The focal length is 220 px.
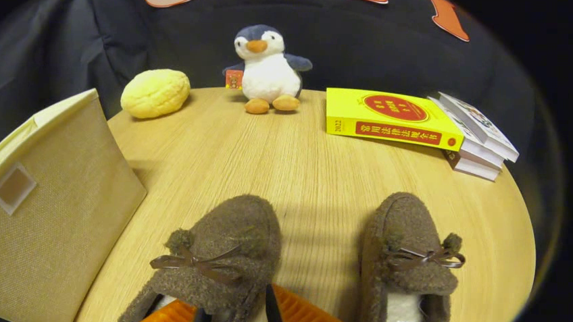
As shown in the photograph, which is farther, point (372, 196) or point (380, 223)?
point (372, 196)

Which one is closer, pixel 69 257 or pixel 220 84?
pixel 69 257

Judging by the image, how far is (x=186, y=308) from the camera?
86mm

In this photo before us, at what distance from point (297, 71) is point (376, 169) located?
0.898 feet

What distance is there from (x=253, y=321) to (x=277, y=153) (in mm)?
260

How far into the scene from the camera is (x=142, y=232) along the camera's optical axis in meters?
0.21

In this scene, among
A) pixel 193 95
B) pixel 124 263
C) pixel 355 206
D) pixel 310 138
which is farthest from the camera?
pixel 193 95

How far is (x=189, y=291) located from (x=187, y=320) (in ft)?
0.08

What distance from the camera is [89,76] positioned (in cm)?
54.4

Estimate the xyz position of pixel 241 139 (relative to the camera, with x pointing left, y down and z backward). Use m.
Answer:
(0.074, -0.043, -0.369)

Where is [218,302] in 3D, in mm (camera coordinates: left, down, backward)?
(35, 92, -97)

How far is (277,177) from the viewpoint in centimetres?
29.5

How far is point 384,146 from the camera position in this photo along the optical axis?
364 millimetres

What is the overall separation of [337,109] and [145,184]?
34.8cm

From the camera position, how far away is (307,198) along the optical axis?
0.27 metres

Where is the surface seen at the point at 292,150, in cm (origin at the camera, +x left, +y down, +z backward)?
(-0.9, -1.9, -34.5)

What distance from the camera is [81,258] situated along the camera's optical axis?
13.0 cm

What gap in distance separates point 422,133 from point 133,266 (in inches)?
19.01

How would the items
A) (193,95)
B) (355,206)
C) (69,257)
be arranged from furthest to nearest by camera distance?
(193,95)
(355,206)
(69,257)

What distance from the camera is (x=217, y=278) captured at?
0.11 m

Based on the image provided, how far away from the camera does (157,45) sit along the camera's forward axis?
0.64m

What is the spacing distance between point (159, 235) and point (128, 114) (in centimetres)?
48.2
